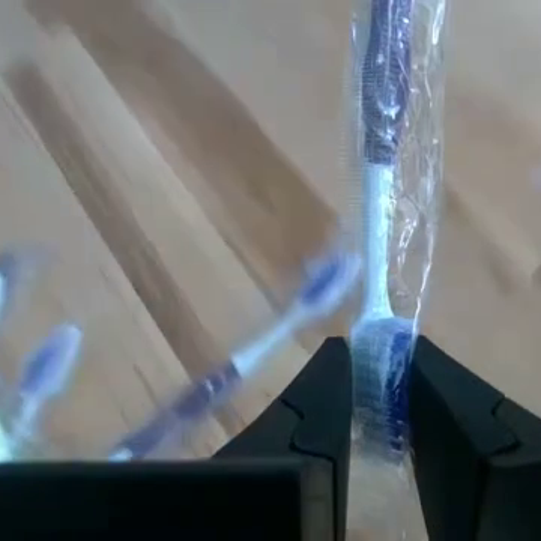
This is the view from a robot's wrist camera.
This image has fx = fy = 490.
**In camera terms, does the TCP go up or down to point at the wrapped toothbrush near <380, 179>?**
up

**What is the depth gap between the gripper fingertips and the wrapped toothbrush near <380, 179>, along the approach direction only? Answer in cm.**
1.6

